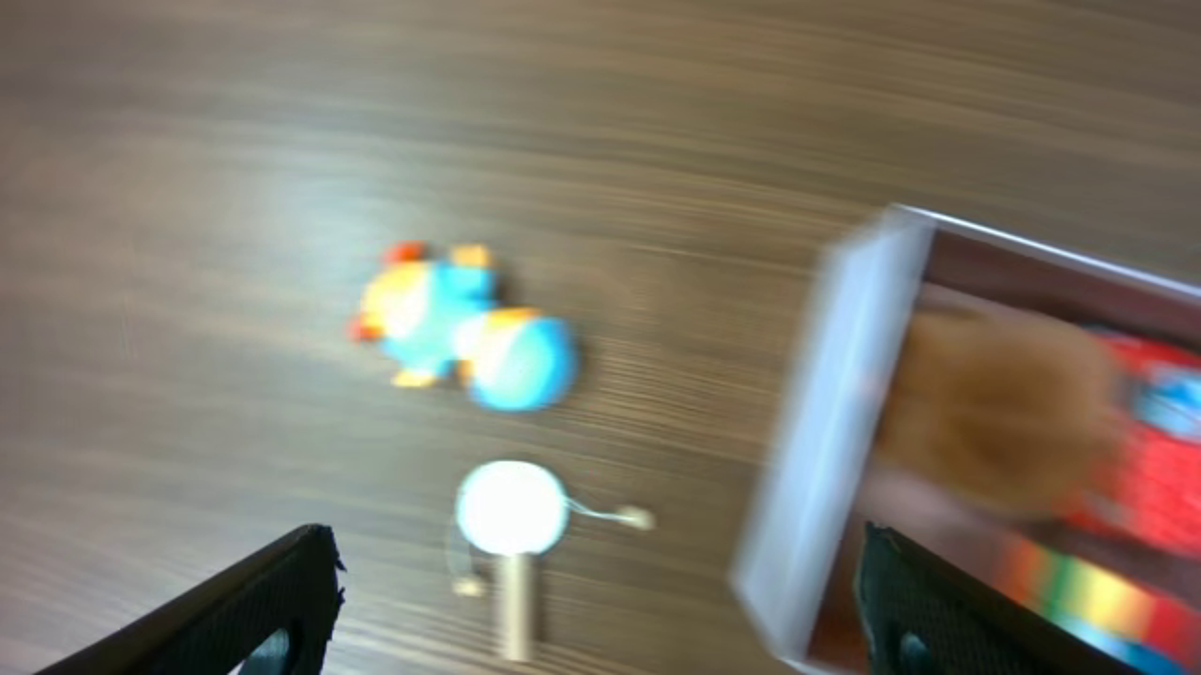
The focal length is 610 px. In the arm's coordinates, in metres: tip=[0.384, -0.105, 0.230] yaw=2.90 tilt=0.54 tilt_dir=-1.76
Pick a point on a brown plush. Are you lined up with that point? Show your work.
Brown plush: at (999, 422)
Going straight down, the gripper lands at: (613, 436)
Offset right in the image ≈ 0.163 m
Offset up in the image ≈ 0.012 m
Image right, in the arm's axes = (cos(yaw), sin(yaw)) = (cos(2.90), sin(2.90)) = (-0.971, 0.239)
Image up, in the arm's axes = (-sin(yaw), cos(yaw)) = (-0.239, -0.971)
Move = offset right × image right + offset up × image up = 0.163 × (-0.971, 0.239) + 0.012 × (-0.239, -0.971) = (-0.161, 0.027) m
Target = tip + move = (0.384, -0.105) + (-0.161, 0.027) = (0.223, -0.078) m
Distance to move = √((-0.161)² + 0.027²) = 0.163 m
Lined up (within 0.02 m)? 0.163 ≥ 0.02, so no
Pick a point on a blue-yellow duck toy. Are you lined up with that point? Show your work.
Blue-yellow duck toy: at (436, 319)
Going straight down, the gripper lands at: (613, 436)
Offset right in the image ≈ -0.087 m
Offset up in the image ≈ 0.059 m
Image right, in the arm's axes = (cos(yaw), sin(yaw)) = (cos(2.90), sin(2.90)) = (-0.971, 0.239)
Image up, in the arm's axes = (-sin(yaw), cos(yaw)) = (-0.239, -0.971)
Move = offset right × image right + offset up × image up = -0.087 × (-0.971, 0.239) + 0.059 × (-0.239, -0.971) = (0.070, -0.078) m
Target = tip + move = (0.384, -0.105) + (0.070, -0.078) = (0.454, -0.183) m
Distance to move = √(0.070² + (-0.078)²) = 0.105 m
Lined up (within 0.02 m)? 0.105 ≥ 0.02, so no
